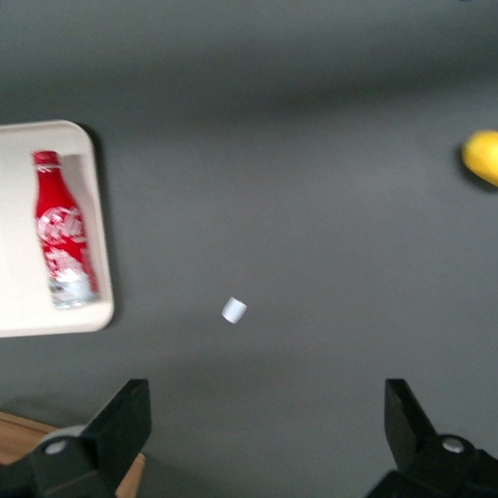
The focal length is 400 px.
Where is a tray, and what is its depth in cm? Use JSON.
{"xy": [0, 298], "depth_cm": 52.6}
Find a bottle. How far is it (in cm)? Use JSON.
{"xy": [60, 230], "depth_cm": 48.1}
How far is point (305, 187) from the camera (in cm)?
50.8
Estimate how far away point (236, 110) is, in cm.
50.2
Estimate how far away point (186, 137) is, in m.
0.506
